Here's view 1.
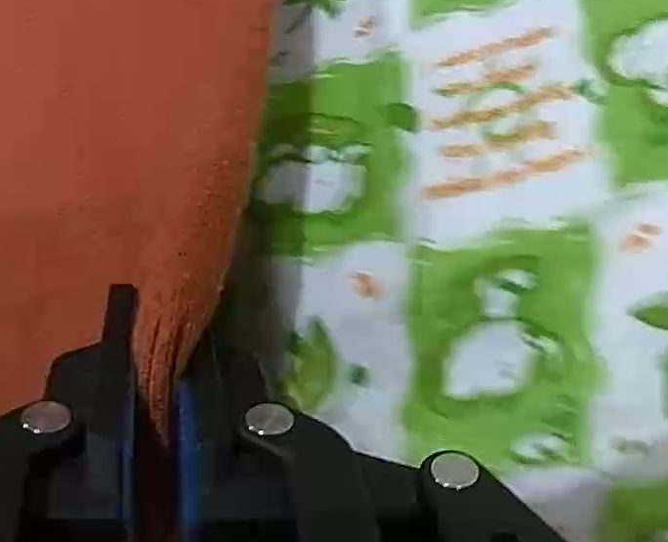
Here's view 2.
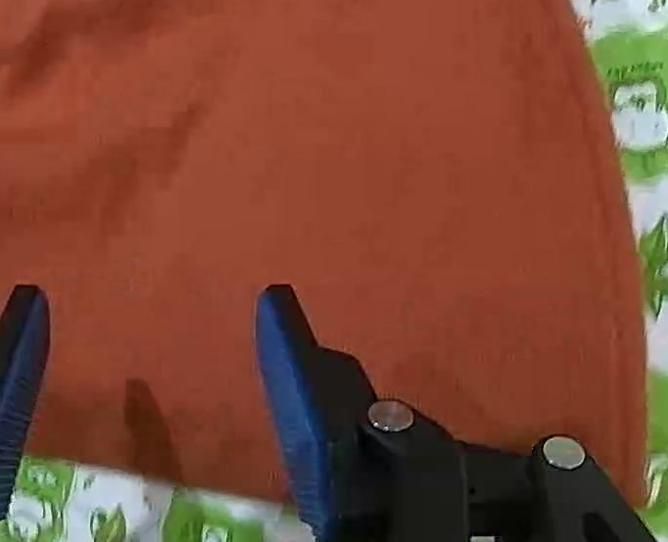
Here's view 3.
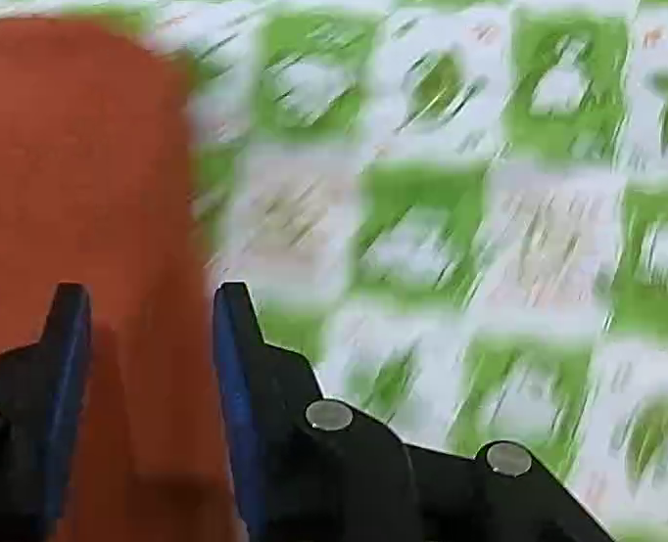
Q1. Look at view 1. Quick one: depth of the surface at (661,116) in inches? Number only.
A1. 4.2

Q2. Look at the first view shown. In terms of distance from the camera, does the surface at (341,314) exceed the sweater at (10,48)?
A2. no

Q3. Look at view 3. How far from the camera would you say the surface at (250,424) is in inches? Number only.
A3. 3.4

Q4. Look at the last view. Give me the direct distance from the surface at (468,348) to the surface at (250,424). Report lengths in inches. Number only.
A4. 3.2

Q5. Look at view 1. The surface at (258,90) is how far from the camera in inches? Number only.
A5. 5.0

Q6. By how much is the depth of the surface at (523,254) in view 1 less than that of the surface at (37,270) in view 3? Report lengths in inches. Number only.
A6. 1.3

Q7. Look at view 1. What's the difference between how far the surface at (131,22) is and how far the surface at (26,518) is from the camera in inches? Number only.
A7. 3.8

